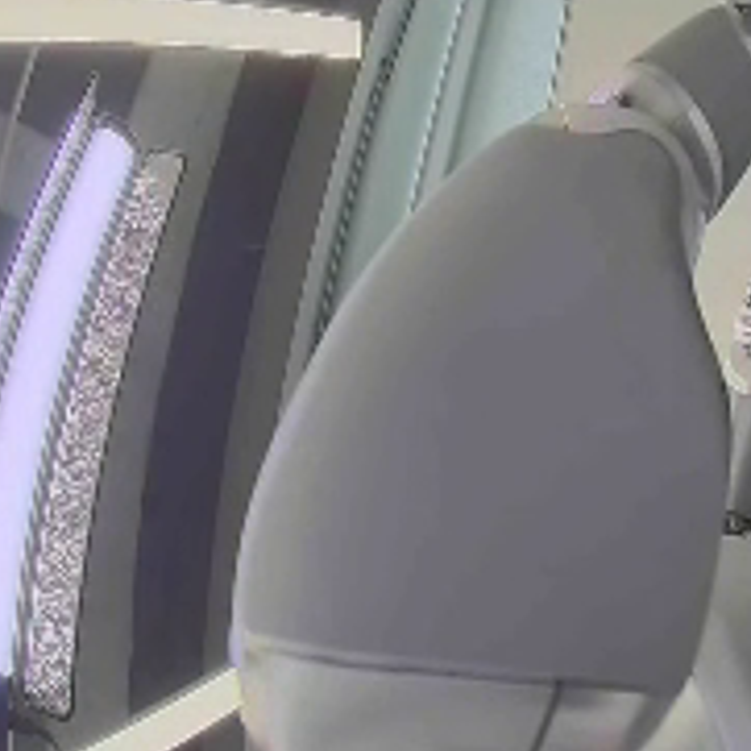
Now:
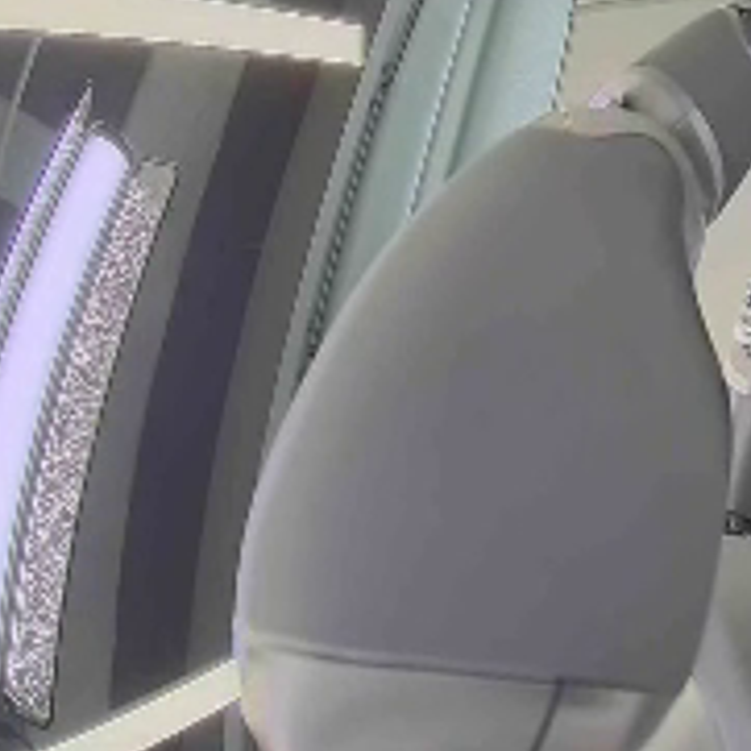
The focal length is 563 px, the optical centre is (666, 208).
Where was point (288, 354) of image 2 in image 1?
[295, 351]
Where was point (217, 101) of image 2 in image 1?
[216, 102]
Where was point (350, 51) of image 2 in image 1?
[348, 46]
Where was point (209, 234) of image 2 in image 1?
[212, 236]
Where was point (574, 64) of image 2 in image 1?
[571, 49]
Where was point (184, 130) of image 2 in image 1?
[184, 134]
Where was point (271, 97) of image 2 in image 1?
[270, 95]
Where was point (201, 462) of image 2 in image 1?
[211, 464]
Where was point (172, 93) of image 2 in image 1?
[170, 96]
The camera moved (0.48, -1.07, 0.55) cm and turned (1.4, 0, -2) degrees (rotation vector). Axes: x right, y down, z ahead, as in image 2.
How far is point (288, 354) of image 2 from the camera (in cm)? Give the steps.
In image 1: (295, 351)
Lens distortion: too large to triangulate
Estimated depth ≈ 123.8 cm
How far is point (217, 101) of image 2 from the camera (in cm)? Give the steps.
In image 1: (216, 102)
Lens distortion: too large to triangulate
Estimated depth ≈ 127.8 cm
